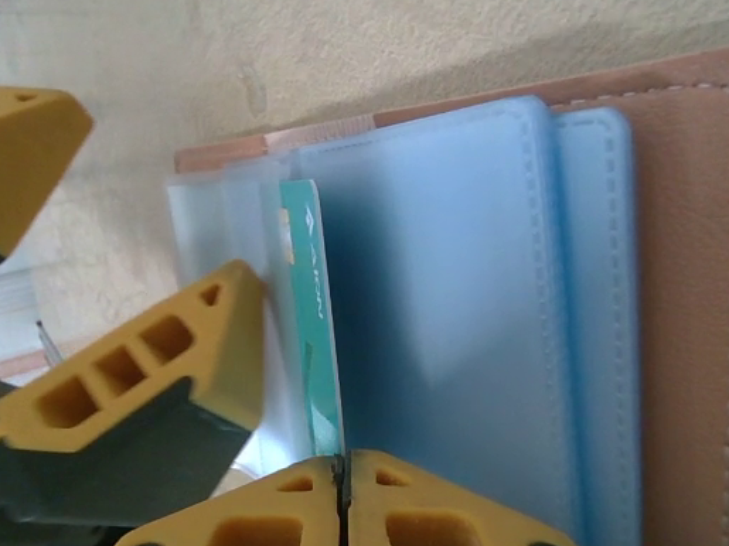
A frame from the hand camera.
relative depth the teal credit card @ column 310, row 324 wrt point column 588, row 314 (inches)	1.0
point column 405, row 358 distance to camera (inches)	3.8
line length the teal credit card @ column 310, row 324 to point column 692, row 468 (inches)	2.2
